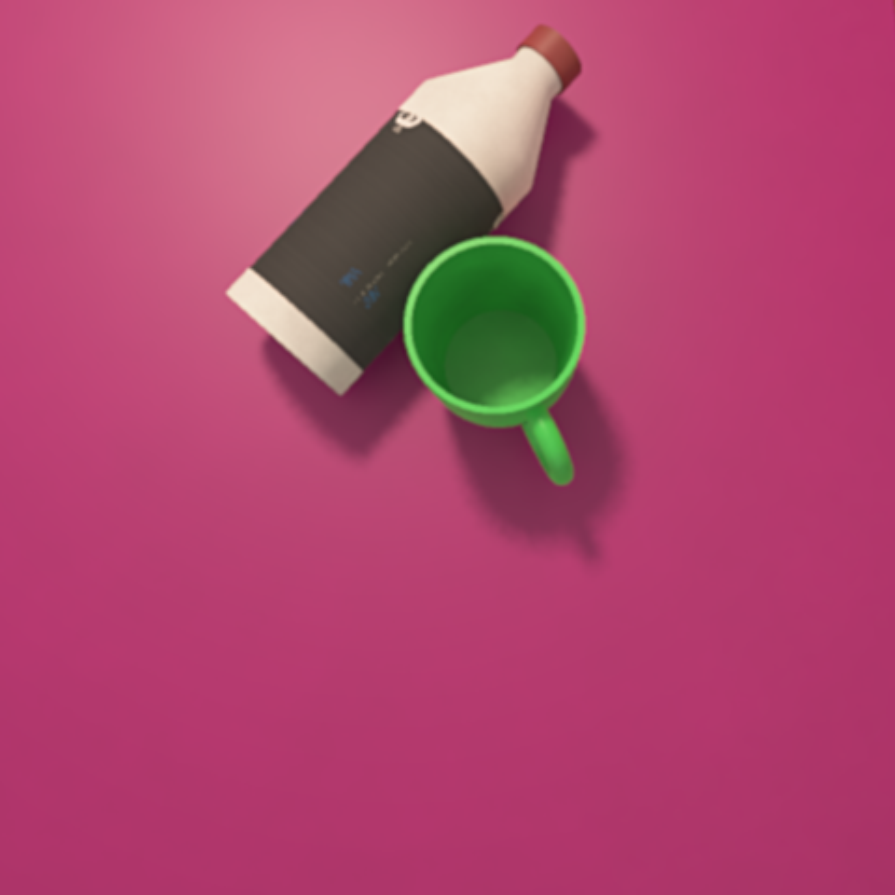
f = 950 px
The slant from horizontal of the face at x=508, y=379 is 0 degrees.
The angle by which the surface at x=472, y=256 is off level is 89 degrees.
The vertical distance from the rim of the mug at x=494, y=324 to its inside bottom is 8.1 centimetres.
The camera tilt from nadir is 8 degrees.
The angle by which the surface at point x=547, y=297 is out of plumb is 5 degrees.
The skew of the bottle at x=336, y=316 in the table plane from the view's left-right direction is 48 degrees.
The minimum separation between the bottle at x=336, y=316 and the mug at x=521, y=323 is 0.6 centimetres.
